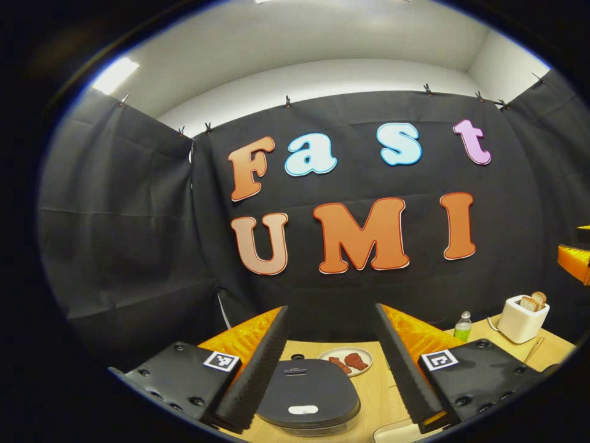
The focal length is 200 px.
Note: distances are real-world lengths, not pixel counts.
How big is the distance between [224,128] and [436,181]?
122.4 cm

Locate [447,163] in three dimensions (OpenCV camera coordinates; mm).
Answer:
(625, -286, 607)

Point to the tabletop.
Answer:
(378, 394)

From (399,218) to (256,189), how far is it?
67.0 centimetres

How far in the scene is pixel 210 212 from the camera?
1062 mm

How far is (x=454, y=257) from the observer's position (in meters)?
0.564

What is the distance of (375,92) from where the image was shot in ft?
2.494

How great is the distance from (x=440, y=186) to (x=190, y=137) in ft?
5.121

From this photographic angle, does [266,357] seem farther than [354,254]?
No

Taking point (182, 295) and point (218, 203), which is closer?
point (182, 295)

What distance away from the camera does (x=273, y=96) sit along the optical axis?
101.3 centimetres

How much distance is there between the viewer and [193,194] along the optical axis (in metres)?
1.085

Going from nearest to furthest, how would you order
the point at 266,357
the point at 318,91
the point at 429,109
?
the point at 266,357
the point at 429,109
the point at 318,91

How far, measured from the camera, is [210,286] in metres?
1.022

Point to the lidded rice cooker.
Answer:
(308, 394)

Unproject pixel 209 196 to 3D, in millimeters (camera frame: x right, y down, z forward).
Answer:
(-501, -163, 1067)

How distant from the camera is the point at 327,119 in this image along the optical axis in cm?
84.8

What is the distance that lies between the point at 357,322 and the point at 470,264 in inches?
22.18

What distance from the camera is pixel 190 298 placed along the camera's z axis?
0.853m
